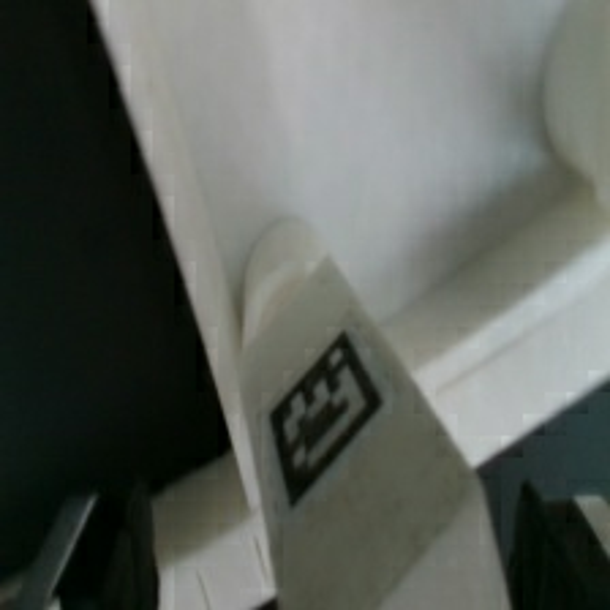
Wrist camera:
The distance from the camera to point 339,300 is 10.4 centimetres.
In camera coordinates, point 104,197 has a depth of 14.3 centimetres.
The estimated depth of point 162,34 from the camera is 13.4 centimetres.
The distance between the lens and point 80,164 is 14.0 centimetres.
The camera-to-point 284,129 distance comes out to 14.4 centimetres.
